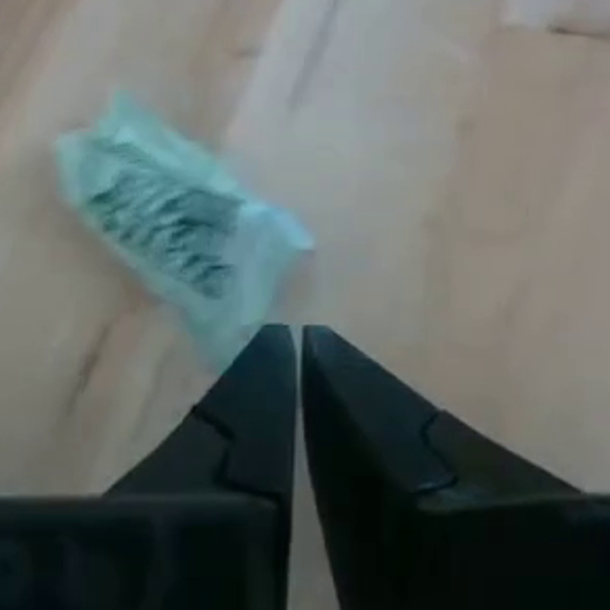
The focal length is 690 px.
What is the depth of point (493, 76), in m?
0.14
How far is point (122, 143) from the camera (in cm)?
12.9
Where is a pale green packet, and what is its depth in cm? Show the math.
Position in the image: (210, 246)
Edge pixels: (128, 265), (229, 176)
Span in the image = sqrt((229 - 128)^2 + (265 - 176)^2) = 135 px
Actual span ≈ 2.5 cm
Depth = focal length * actual span / span in the image = 690 * 2.5 / 135 = 12.8 cm
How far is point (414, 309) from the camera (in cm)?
11.6
